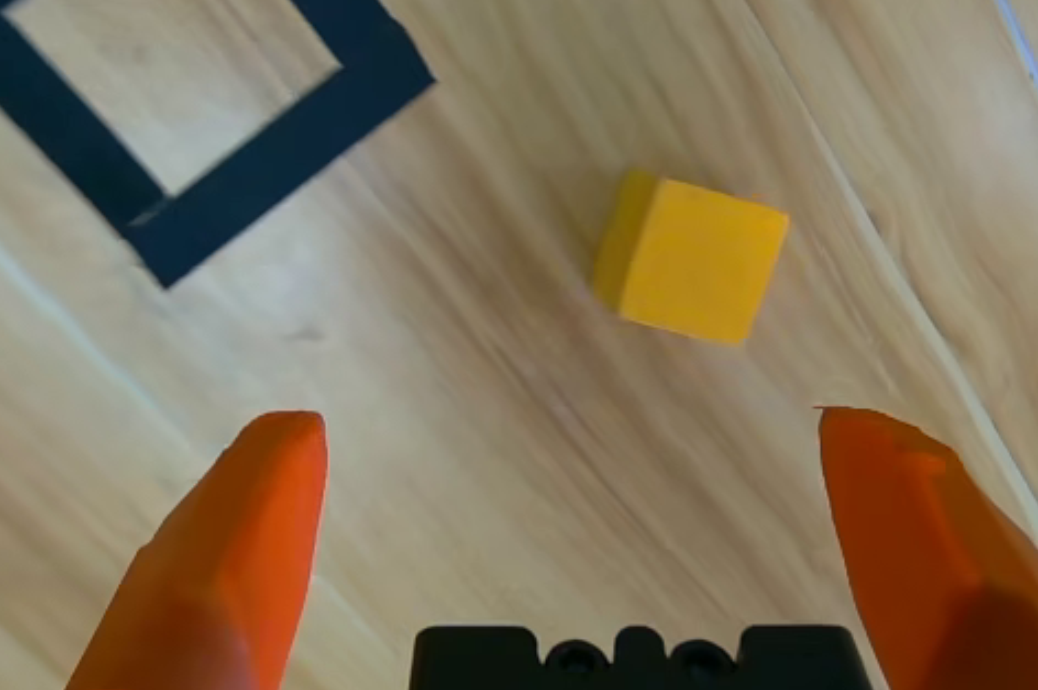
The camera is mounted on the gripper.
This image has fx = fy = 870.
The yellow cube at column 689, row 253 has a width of 0.049 m.
